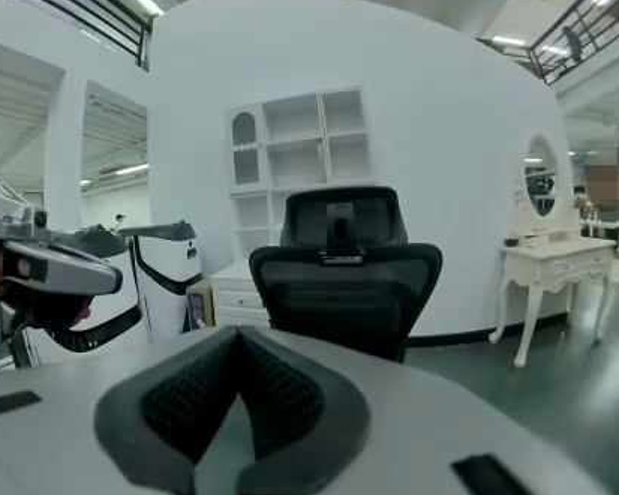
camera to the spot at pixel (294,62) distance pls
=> I'd estimate 1.42 m.
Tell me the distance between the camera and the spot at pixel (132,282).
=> Approximately 0.94 m.
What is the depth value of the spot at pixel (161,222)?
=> Approximately 1.83 m.
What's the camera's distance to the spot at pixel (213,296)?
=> That's 1.23 m.
